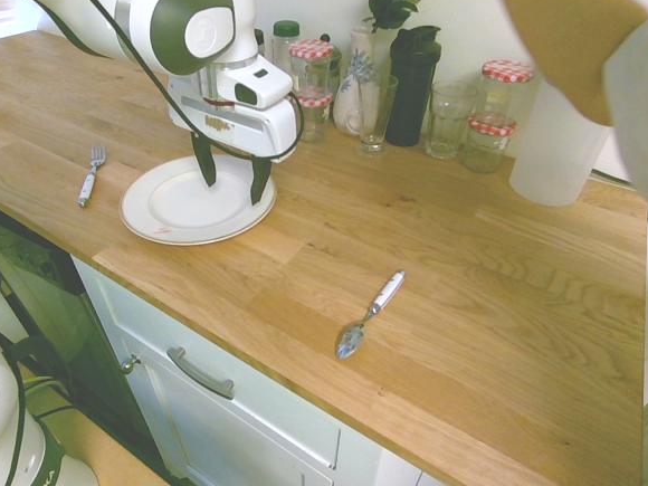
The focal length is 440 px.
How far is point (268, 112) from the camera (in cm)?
52.9
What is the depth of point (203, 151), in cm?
65.5
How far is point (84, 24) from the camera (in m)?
0.45
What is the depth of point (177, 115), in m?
0.63
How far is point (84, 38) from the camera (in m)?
0.46
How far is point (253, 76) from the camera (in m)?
0.53
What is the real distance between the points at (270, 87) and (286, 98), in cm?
3.8
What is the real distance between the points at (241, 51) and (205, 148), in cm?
17.6
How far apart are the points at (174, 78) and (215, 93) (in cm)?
9.6
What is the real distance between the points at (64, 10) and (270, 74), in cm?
22.5
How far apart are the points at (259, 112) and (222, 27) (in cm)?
11.1
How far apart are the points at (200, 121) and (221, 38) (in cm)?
17.6
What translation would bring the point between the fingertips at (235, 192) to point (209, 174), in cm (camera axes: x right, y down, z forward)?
-3.9, -2.7, -0.5
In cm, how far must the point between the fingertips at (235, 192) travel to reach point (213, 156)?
6.3
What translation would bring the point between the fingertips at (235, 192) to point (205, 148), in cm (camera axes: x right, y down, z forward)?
-3.9, -6.3, -3.6
